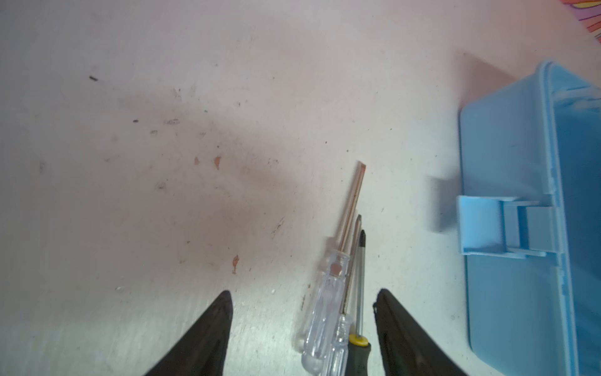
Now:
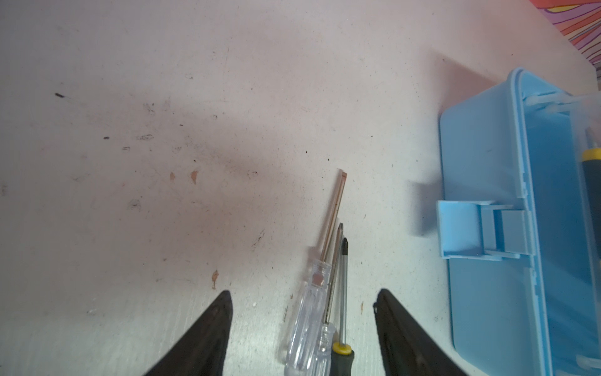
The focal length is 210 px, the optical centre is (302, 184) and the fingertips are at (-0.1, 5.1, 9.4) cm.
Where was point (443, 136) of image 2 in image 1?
[463, 131]
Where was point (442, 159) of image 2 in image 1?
[462, 154]
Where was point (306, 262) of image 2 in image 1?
[324, 252]
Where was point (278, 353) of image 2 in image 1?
[295, 341]
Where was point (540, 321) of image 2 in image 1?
[566, 322]
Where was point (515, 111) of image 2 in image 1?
[543, 105]
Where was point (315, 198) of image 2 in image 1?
[333, 189]
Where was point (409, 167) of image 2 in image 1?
[428, 161]
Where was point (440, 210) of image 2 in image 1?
[460, 206]
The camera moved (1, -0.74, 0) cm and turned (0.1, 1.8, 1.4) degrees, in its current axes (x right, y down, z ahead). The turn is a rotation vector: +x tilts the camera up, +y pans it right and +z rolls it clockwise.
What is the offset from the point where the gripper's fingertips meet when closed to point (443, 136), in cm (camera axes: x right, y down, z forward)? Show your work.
In image 1: (463, 131)
Lens distortion: small
With the camera's turn undone = (463, 131) rotated by (-0.1, -1.8, -1.4) degrees = (451, 129)
Disparity in x = 451 - 443 = 8 px, too small to triangulate
Depth by eye ≈ 23.6 cm
Right of the camera ≈ 15.8 cm
Down from the camera ≈ -5.1 cm
Offset = (right, down, depth) - fingertips = (15.8, -5.1, 23.6) - (-0.1, 5.1, 9.4) = (15.9, -10.2, 14.2) cm
Between the fingers? no
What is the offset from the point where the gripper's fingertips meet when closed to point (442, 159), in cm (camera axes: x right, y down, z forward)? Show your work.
In image 1: (462, 154)
Lens distortion: small
With the camera's turn undone = (462, 154) rotated by (-0.1, -1.8, -1.4) degrees = (451, 151)
Disparity in x = 451 - 442 = 9 px, too small to triangulate
Depth by eye ≈ 23.6 cm
Right of the camera = (x - centre x) · depth / focal length = (442 - 302) · 23.6 / 210 = 15.7 cm
Down from the camera = (y - centre y) · depth / focal length = (159 - 184) · 23.6 / 210 = -2.8 cm
Offset = (right, down, depth) - fingertips = (15.7, -2.8, 23.6) - (-0.1, 5.1, 9.4) = (15.8, -7.9, 14.2) cm
Between the fingers? no
